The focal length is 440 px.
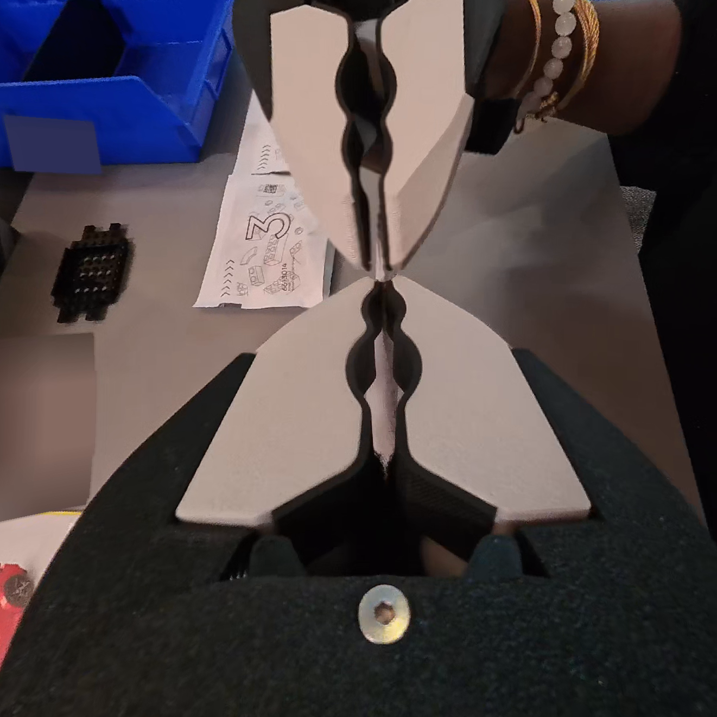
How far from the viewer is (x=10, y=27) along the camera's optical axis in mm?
493

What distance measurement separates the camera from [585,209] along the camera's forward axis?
1.138 ft

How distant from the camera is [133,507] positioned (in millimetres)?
71

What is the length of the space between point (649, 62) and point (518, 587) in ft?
1.12

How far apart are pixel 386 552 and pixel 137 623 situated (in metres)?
0.26

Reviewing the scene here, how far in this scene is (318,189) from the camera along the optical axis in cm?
12.6

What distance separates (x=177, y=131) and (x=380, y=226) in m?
0.34

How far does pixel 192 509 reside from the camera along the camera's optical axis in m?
0.07

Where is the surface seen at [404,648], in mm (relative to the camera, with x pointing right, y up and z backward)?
(5, -31, -51)

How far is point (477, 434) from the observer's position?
7.7 cm

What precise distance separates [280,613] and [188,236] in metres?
0.40

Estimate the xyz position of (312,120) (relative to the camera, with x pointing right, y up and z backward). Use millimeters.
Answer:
(-14, 73, -127)

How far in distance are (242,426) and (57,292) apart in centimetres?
38.7

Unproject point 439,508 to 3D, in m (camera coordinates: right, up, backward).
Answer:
(0.013, -0.023, -0.072)

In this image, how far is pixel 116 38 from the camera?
0.48m

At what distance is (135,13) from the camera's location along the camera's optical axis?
46.3cm

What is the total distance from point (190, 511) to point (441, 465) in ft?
0.13

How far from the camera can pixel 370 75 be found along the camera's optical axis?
0.16 metres
